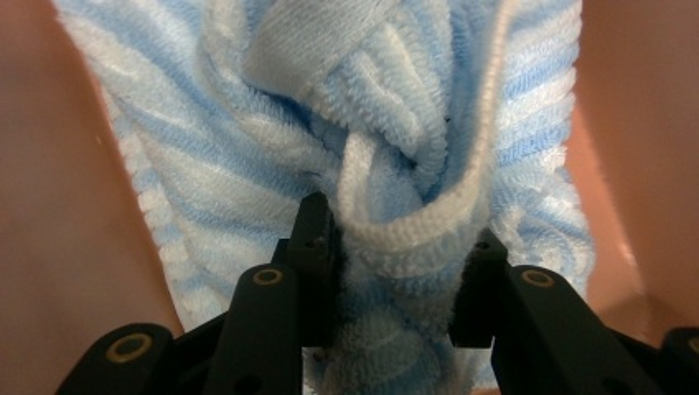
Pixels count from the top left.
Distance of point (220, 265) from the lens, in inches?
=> 4.2 inches
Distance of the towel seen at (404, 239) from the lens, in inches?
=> 2.8 inches
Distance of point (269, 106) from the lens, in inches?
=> 3.6 inches
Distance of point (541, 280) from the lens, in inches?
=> 2.9 inches
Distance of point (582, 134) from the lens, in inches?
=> 5.6 inches
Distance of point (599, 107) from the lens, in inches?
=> 5.5 inches
